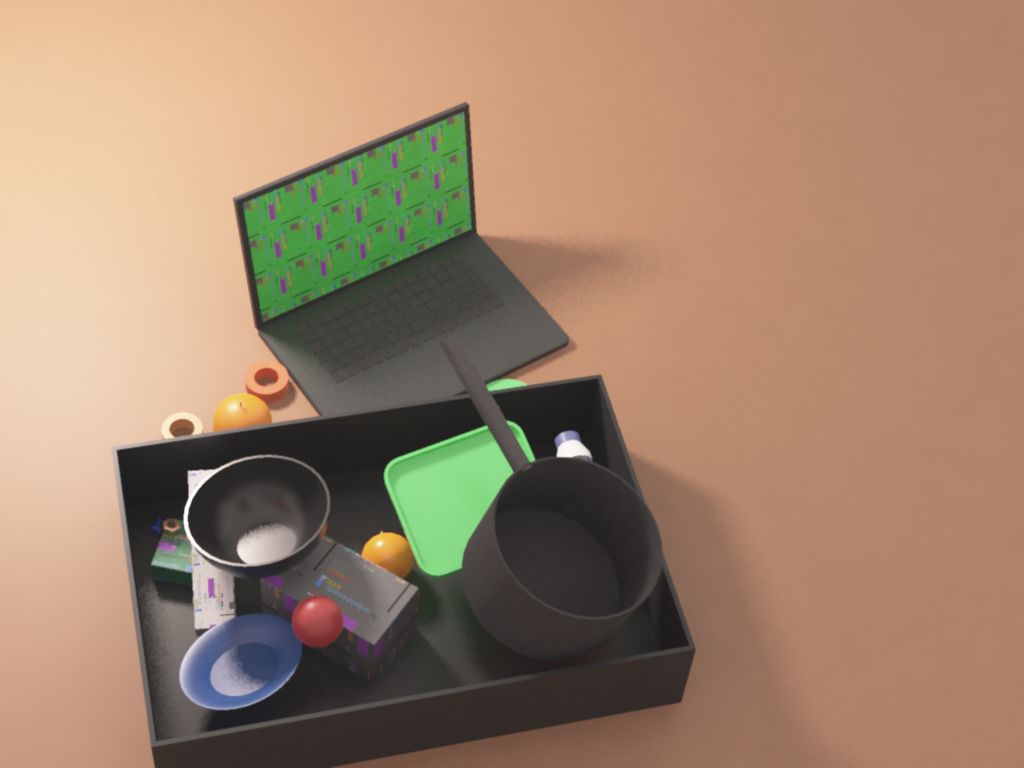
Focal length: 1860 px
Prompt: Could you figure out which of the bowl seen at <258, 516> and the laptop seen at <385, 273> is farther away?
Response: laptop

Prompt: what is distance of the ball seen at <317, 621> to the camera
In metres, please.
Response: 2.04

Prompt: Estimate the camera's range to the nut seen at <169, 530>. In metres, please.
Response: 2.20

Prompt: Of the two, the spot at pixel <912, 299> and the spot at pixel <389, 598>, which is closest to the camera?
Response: spot at pixel <389, 598>

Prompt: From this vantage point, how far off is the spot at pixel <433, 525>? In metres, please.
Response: 2.18

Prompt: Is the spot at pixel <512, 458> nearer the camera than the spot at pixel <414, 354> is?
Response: Yep.

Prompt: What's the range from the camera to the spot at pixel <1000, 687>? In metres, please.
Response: 2.20

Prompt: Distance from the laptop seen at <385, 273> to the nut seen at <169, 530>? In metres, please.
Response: 0.52

